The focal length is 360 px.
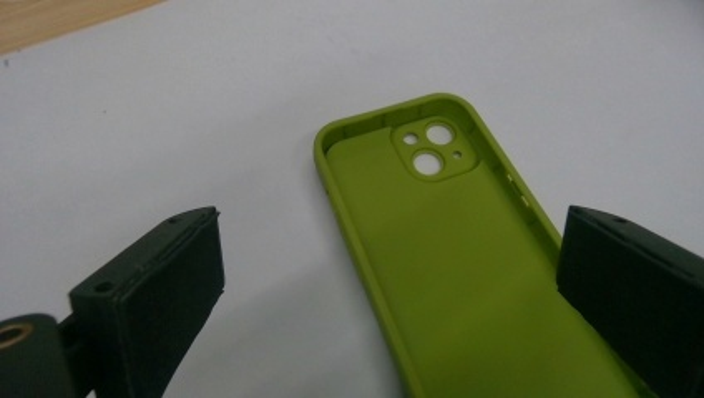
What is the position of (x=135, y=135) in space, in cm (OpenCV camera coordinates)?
(-10.1, -3.0, 16.7)

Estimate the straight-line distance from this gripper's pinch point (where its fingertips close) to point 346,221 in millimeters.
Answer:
29

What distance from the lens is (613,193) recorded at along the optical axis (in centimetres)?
15.8

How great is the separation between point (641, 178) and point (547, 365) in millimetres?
100

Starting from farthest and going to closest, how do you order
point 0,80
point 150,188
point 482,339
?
1. point 0,80
2. point 150,188
3. point 482,339

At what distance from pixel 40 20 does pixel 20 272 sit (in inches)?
7.22

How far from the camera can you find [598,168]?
0.538ft

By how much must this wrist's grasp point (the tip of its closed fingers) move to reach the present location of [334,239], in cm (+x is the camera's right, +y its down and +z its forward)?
(-1.7, 0.9, 3.1)

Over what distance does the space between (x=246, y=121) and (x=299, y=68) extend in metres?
0.043

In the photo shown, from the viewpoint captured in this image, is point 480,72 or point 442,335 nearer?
point 442,335

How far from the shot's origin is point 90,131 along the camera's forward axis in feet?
0.548

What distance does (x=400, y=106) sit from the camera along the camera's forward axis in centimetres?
16.5

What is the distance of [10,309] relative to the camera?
129 millimetres

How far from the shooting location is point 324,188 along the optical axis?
0.155 metres

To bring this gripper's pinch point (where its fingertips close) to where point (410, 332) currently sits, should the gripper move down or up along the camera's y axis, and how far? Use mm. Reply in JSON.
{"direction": "down", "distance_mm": 40}

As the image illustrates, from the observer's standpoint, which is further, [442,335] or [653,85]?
[653,85]

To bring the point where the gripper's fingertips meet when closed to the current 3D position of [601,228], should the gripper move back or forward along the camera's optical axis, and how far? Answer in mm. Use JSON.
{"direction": "back", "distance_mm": 37}

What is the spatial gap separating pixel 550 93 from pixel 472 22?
64mm

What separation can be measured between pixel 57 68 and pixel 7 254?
0.103m

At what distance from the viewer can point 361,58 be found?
19.5 centimetres

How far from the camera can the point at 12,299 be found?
13.1 centimetres

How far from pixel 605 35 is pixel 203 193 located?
0.237m

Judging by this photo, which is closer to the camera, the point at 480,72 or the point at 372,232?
the point at 372,232

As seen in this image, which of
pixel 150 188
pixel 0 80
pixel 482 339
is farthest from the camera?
pixel 0 80

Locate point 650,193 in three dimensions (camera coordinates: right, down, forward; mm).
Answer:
(132, -3, 158)

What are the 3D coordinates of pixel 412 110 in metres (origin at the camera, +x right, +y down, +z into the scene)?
(0.028, -0.041, 0.168)

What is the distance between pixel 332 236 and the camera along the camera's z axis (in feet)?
0.476
